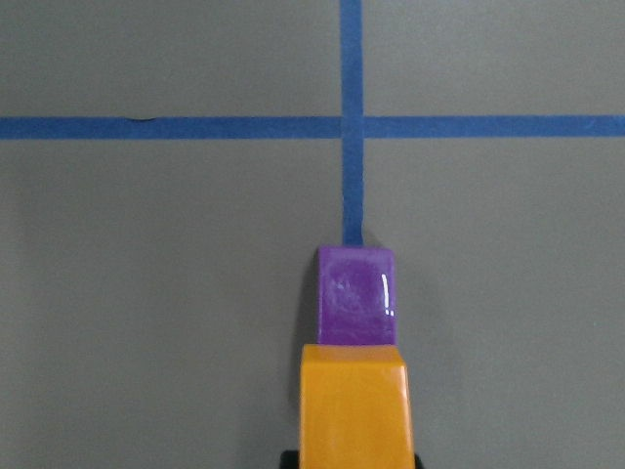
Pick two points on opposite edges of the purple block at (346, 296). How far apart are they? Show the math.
Real size ≈ 3.3 cm
Edges: (318, 296), (395, 296)
Size in pixels = 395 - 318 = 77 px
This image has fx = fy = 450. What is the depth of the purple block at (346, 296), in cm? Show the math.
Distance = focal length × real size / size in pixels = 450 × 3.3 / 77 = 19.3 cm
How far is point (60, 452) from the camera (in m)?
0.213
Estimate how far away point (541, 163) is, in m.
0.210
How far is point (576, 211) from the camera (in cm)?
21.2
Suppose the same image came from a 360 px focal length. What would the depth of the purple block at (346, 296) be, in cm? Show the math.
Distance = focal length × real size / size in pixels = 360 × 3.3 / 77 = 15.4 cm
